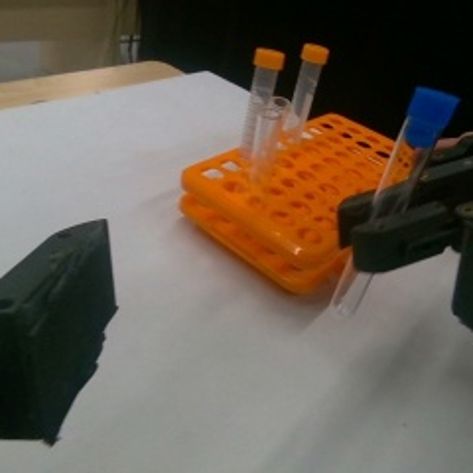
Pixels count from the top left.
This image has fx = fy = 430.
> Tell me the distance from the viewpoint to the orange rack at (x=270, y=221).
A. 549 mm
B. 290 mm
B.
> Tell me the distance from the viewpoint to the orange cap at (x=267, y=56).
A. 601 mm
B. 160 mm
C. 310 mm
C.
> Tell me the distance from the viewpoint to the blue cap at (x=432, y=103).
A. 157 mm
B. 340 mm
A.
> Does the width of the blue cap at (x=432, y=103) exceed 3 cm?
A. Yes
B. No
B.
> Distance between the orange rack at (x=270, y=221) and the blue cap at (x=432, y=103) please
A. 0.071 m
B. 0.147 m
B.
